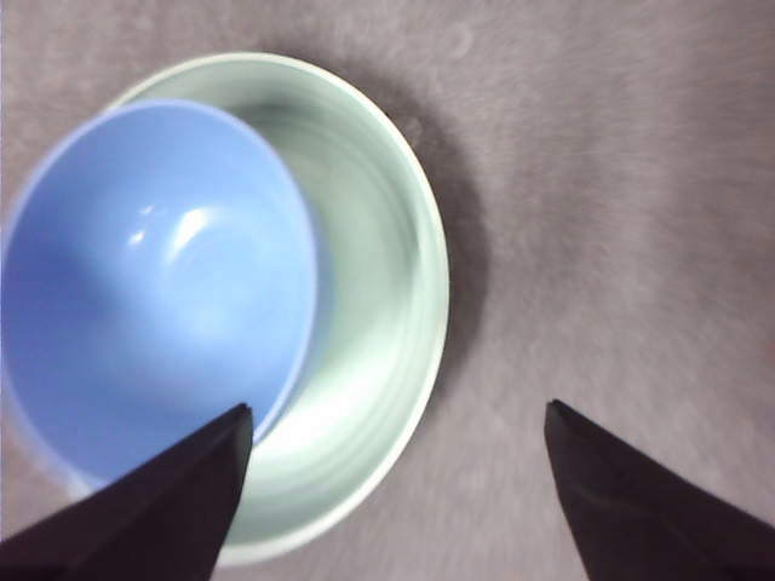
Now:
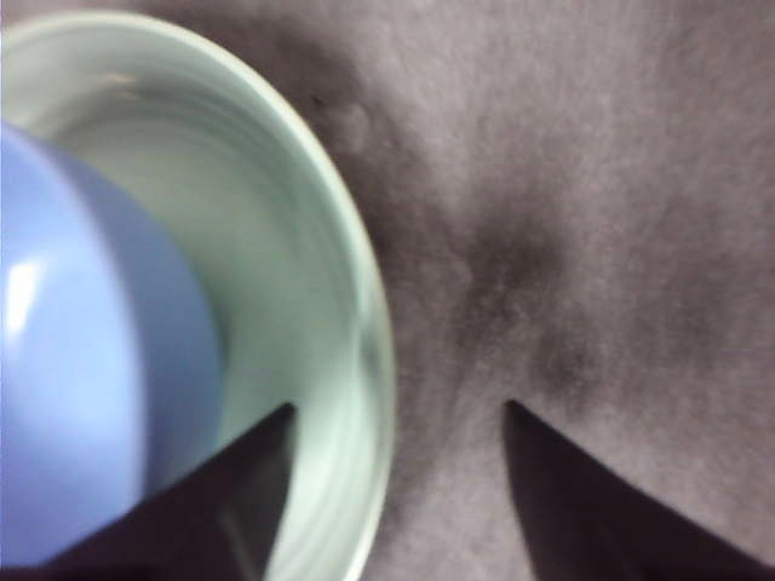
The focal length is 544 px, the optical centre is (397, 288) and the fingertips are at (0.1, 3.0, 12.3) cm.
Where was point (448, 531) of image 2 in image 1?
[477, 397]
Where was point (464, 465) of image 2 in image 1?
[487, 351]
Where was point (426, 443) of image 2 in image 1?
[462, 338]
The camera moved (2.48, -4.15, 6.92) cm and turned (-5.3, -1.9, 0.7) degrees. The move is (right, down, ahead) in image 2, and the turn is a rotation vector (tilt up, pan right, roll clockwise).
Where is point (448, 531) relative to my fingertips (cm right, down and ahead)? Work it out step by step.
Match in image 1: (477, 397)
Lens distortion: small
Corrected for the turn = (477, 397) rotated by (5.3, 1.9, -0.7) degrees = (495, 345)
Disparity in y = 345 − 531 = -186 px
Pixels from centre = 345 − 288 = 57 px
Depth = (focal length × move down − pixels from centre × move ahead) ÷ disparity = (544 × (-4.15) − 57 × 6.92) ÷ (-186) = (-2257.6 − 394.44) ÷ (-186) = -2652.04 ÷ (-186) = 14.3 cm
Right of the camera = (x − centre x) × depth ÷ focal length = (448 − 397) × 14.3 ÷ 544 = 1.3 cm
Down from the camera = (y − centre y) × depth ÷ focal length = (531 − 288) × 14.3 ÷ 544 = 6.4 cm
From the fingertips = (right, down, depth) − fingertips = (1.3, 6.4, 14.3) − (0.1, 3.0, 12.3) = (1.2, 3.4, 2.0) cm
Would the fingertips close on that exact spot? no
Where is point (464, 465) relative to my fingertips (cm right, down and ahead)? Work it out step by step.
Match in image 1: (487, 351)
Lens distortion: small
Corrected for the turn = (487, 351) rotated by (5.3, 1.9, -0.7) degrees = (505, 299)
Disparity in y = 299 − 465 = -166 px
Pixels from centre = 299 − 288 = 11 px
Depth = (focal length × move down − pixels from centre × move ahead) ÷ disparity = (544 × (-4.15) − 11 × 6.92) ÷ (-166) = (-2257.6 − 76.12) ÷ (-166) = -2333.72 ÷ (-166) = 14.1 cm
Right of the camera = (x − centre x) × depth ÷ focal length = (464 − 397) × 14.1 ÷ 544 = 1.7 cm
Down from the camera = (y − centre y) × depth ÷ focal length = (465 − 288) × 14.1 ÷ 544 = 4.6 cm
From the fingertips = (right, down, depth) − fingertips = (1.7, 4.6, 14.1) − (0.1, 3.0, 12.3) = (1.6, 1.6, 1.8) cm
Would the fingertips close on that exact spot? no
